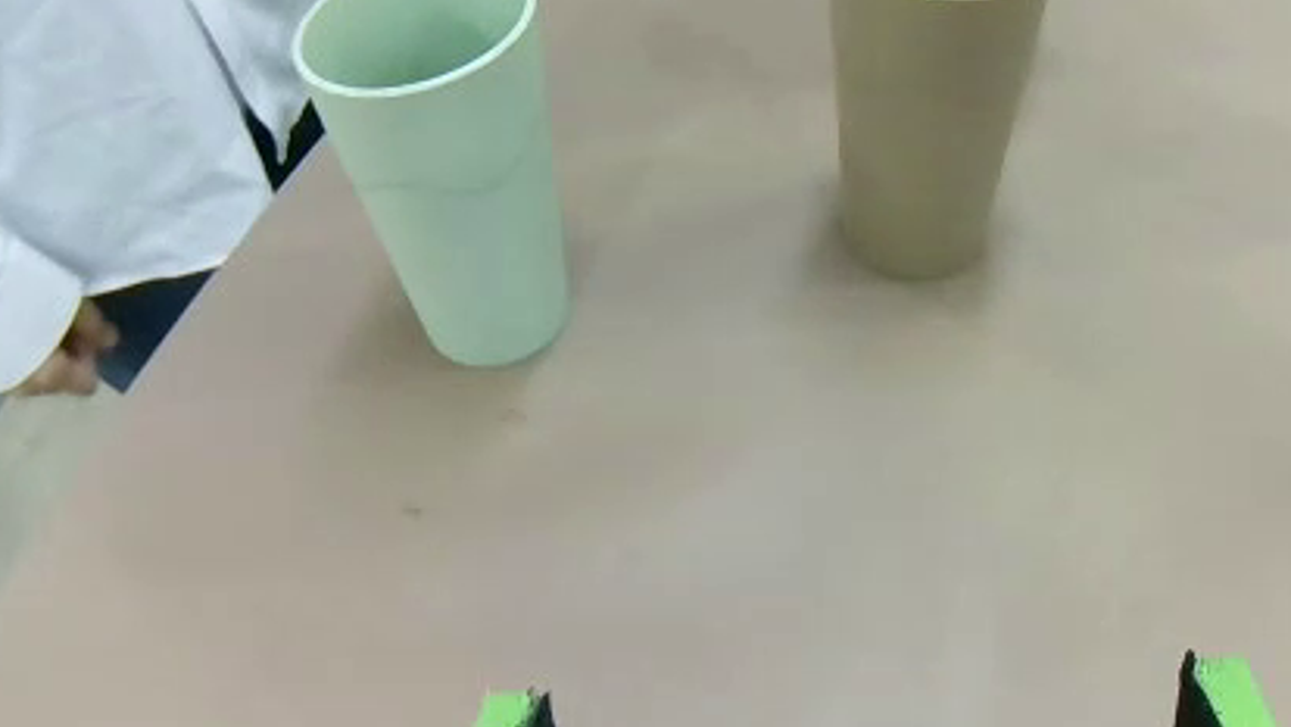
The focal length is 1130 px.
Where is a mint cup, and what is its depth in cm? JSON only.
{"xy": [441, 154], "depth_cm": 37.8}
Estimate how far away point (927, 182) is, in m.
0.456
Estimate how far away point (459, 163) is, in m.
0.384
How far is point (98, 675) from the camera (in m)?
0.396
